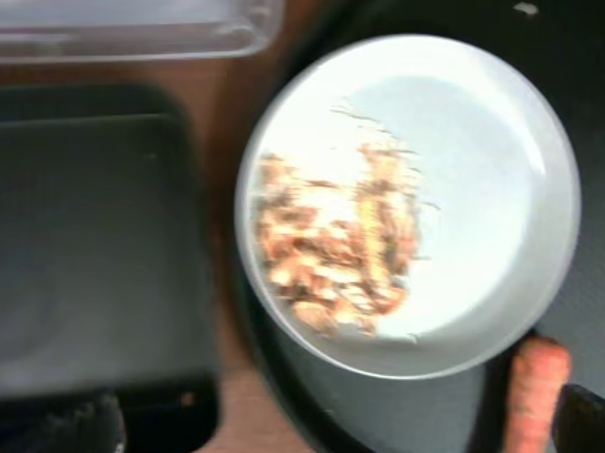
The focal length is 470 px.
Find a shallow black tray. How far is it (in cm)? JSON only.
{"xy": [47, 281], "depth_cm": 25.3}
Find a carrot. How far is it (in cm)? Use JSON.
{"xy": [542, 363], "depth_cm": 26.6}
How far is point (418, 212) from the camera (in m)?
0.268
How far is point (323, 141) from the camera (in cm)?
25.3
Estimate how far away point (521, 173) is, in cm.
27.1
